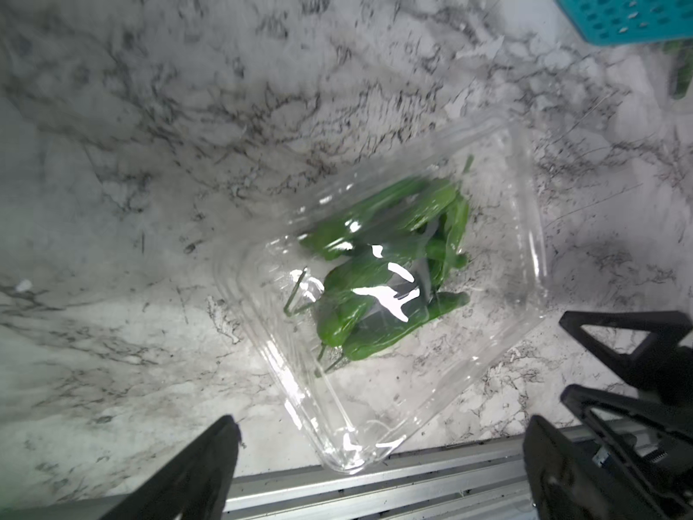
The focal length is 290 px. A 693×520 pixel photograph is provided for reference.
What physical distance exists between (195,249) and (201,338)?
48 millimetres

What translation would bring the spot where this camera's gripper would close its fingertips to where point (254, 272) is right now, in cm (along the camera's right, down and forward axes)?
(-6.2, -4.5, 8.2)

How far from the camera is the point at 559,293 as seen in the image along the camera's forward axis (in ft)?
0.929

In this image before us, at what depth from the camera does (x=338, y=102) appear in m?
0.174

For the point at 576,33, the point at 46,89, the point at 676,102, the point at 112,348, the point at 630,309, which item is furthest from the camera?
the point at 630,309

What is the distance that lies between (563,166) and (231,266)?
29.0cm

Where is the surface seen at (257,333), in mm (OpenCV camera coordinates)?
(-54, 43, 183)

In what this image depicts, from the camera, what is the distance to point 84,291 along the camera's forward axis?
0.497ft

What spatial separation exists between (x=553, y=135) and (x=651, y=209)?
20.8 cm

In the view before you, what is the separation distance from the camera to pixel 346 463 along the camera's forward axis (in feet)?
0.742

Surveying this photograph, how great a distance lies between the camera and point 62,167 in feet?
0.462

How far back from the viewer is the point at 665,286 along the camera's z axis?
0.369 meters

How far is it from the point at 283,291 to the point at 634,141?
383mm

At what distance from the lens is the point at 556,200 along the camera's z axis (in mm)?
256

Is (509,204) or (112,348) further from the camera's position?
(509,204)

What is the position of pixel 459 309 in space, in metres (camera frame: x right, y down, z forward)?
(0.097, 0.040, 0.238)

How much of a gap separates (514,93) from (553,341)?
23.8 centimetres

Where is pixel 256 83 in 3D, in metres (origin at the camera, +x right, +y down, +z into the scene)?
(-0.046, -0.087, 0.159)

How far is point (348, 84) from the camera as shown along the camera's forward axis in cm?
17.4

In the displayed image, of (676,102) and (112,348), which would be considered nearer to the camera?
(112,348)

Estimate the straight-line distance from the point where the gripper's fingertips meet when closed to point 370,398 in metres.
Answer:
0.138

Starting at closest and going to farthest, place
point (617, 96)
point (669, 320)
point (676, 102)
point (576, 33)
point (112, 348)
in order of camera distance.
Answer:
1. point (112, 348)
2. point (669, 320)
3. point (576, 33)
4. point (617, 96)
5. point (676, 102)

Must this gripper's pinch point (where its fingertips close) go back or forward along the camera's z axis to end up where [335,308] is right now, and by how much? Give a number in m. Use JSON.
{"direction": "forward", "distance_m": 0.079}

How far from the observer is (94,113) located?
0.141m

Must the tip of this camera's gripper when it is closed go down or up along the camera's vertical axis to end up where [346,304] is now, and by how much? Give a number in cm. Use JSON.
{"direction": "up", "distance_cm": 2.7}

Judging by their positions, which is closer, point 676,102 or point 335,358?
point 335,358

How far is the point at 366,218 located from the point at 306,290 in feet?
0.189
